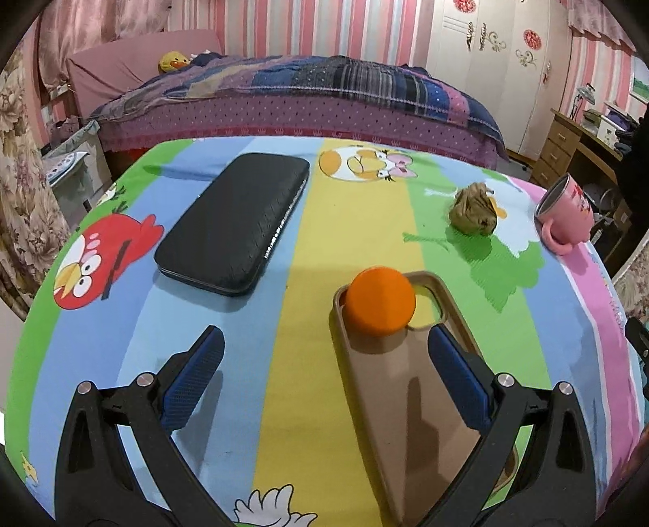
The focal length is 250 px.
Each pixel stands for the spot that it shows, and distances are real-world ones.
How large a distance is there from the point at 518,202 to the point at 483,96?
229.0 centimetres

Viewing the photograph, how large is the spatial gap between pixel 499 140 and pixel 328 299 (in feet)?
3.366

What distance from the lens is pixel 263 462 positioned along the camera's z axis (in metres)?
0.087

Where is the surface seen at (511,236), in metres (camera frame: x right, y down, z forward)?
(0.194, -0.022, 0.206)

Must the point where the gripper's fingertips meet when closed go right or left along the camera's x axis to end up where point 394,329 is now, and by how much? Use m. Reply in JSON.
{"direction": "right", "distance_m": 0.037}

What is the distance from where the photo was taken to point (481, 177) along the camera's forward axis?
0.275 meters

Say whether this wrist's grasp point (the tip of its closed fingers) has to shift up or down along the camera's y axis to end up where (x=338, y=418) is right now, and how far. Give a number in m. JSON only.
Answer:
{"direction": "down", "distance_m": 0.044}

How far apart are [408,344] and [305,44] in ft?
9.844

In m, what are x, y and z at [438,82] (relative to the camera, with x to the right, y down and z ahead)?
(0.539, -0.830, 0.880)

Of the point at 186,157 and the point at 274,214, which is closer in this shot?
the point at 274,214

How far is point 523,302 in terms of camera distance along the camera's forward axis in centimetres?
15.3

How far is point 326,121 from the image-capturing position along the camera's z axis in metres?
0.847

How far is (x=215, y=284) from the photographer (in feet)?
0.464

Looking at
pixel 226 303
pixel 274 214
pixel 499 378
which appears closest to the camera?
pixel 499 378

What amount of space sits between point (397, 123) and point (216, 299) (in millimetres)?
911

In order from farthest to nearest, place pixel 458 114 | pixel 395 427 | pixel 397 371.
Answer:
pixel 458 114 → pixel 397 371 → pixel 395 427

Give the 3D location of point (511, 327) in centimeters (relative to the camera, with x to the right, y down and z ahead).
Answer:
(13.6, 5.0, 13.9)

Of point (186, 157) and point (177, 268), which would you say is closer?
point (177, 268)

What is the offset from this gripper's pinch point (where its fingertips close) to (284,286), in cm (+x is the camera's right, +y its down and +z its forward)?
(-2.5, -1.7, 2.5)

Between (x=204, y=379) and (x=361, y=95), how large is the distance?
94.6 centimetres

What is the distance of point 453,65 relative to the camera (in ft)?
4.807

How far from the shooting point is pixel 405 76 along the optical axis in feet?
2.597

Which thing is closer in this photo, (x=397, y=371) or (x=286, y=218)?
(x=397, y=371)

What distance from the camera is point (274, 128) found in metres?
0.887

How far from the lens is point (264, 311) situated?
0.469 feet

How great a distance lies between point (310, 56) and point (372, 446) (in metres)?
2.541

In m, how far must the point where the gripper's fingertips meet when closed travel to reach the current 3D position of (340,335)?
0.012
